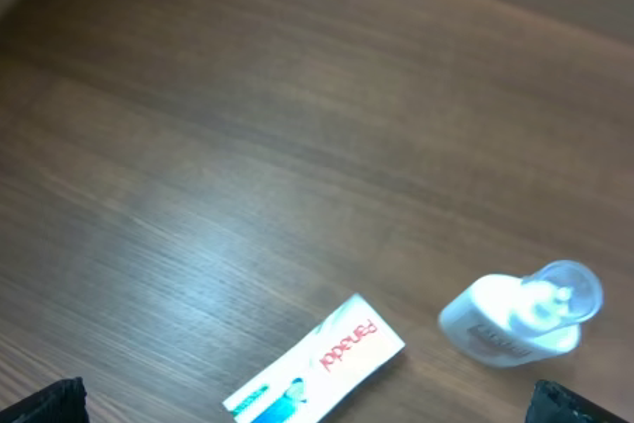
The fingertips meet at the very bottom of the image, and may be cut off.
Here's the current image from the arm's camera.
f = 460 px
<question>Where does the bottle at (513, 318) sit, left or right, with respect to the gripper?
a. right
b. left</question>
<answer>a. right</answer>
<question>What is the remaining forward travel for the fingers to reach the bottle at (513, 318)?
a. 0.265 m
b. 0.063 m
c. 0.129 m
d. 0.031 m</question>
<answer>c. 0.129 m</answer>
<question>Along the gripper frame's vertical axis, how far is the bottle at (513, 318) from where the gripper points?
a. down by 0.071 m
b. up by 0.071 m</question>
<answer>a. down by 0.071 m</answer>
